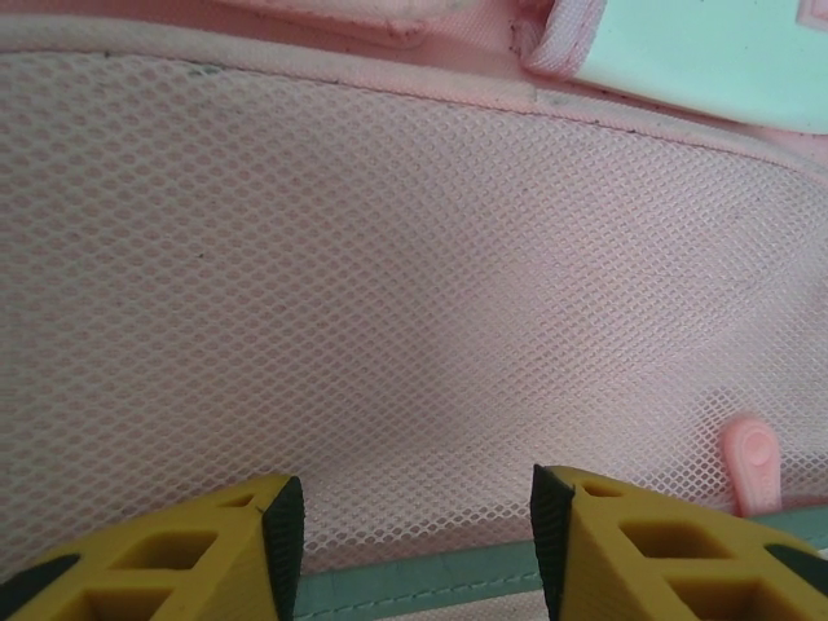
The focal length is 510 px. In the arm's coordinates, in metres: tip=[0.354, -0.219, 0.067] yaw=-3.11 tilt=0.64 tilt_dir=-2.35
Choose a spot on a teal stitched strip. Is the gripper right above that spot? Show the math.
Teal stitched strip: at (414, 594)
Going straight down, the gripper lands at: (385, 471)
Offset right in the picture ≈ 0.004 m
Offset up in the picture ≈ -0.025 m
Picture right, in the arm's axes = (cos(yaw), sin(yaw)) = (cos(-3.11), sin(-3.11)) = (-1.000, -0.032)
Picture up, in the arm's axes = (-sin(yaw), cos(yaw)) = (0.032, -1.000)
Move = offset right · picture right + offset up · picture up = 0.004 · (-1.000, -0.032) + (-0.025) · (0.032, -1.000) = (-0.005, 0.025) m
New position = tip + move = (0.354, -0.219) + (-0.005, 0.025) = (0.349, -0.194) m
Distance to move = √((-0.005)² + 0.025²) = 0.025 m
Lined up (within 0.02 m)? 0.025 ≥ 0.02, so no
